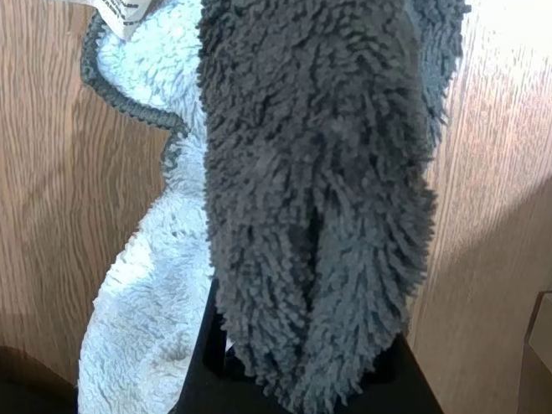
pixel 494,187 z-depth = 38.7 centimetres
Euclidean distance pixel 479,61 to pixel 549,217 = 12.6 centimetres
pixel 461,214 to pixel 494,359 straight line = 13.6 centimetres
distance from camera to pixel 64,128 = 40.1 centimetres
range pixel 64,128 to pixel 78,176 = 3.8 centimetres
